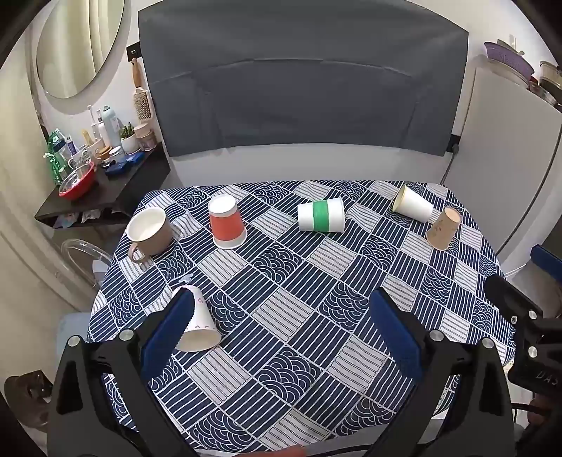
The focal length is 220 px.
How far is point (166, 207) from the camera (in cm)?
52.0
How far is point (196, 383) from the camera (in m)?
0.25
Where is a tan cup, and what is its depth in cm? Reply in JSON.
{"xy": [141, 232], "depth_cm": 40.6}
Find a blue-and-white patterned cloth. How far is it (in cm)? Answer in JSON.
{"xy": [301, 367], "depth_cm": 27.2}
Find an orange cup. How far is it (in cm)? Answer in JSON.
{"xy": [229, 230], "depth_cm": 40.0}
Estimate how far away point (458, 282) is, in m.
0.34
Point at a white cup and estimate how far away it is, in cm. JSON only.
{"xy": [410, 204], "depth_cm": 43.8}
